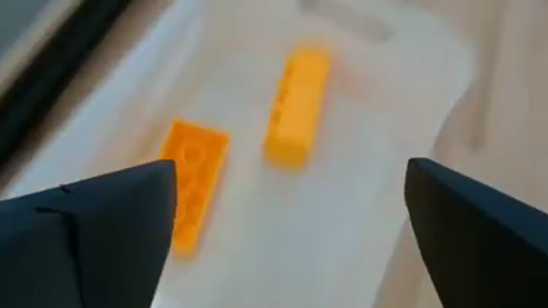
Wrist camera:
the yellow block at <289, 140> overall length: 73 mm.
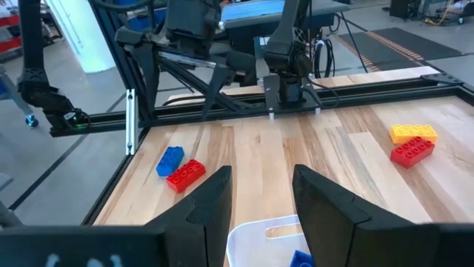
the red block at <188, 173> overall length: 65 mm.
